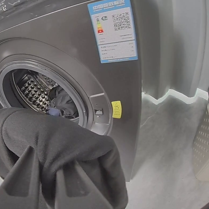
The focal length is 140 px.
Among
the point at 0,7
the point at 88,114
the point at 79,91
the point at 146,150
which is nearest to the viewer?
the point at 0,7

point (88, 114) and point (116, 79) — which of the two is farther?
point (88, 114)

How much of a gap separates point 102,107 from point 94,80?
0.080m

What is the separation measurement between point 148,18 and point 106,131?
630 millimetres

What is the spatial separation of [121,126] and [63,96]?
0.265 metres

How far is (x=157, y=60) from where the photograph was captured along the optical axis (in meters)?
0.824

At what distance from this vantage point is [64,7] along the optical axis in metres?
0.190

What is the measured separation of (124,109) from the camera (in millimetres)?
338

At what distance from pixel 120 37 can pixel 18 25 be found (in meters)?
0.206

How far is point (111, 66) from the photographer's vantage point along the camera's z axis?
266 mm

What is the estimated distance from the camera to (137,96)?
1.003 ft

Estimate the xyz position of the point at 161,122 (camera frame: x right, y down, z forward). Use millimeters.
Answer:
(349, 116, 898)

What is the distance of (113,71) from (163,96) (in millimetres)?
866

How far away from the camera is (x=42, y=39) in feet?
0.780

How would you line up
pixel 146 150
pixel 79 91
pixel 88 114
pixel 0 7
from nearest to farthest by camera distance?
1. pixel 0 7
2. pixel 79 91
3. pixel 88 114
4. pixel 146 150

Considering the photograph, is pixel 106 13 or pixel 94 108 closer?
pixel 106 13

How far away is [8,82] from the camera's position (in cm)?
40.7

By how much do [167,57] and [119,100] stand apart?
67.1 centimetres

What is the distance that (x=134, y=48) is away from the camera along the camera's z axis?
0.236 meters

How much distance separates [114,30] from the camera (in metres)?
0.217

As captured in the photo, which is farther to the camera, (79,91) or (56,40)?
(79,91)

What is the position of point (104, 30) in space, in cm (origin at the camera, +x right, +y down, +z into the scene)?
(0.6, -12.0, 21.8)

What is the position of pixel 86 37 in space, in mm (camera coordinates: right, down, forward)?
(-26, -117, 228)
